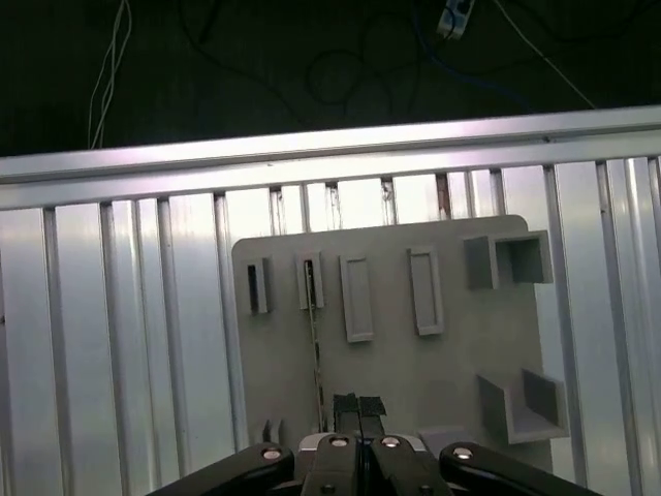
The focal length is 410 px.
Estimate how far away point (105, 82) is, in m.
1.104
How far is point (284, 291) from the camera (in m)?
0.281
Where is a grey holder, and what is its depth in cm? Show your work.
Location: (524, 408)
Edges: (482, 411), (564, 401)
Size in the image = sqrt((564 - 482)^2 + (411 - 401)^2) = 83 px
Physical size ≈ 5.1 cm
Distance = focal length * physical size / size in the image = 410 * 5.1 / 83 = 25.2 cm
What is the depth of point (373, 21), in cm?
112.6
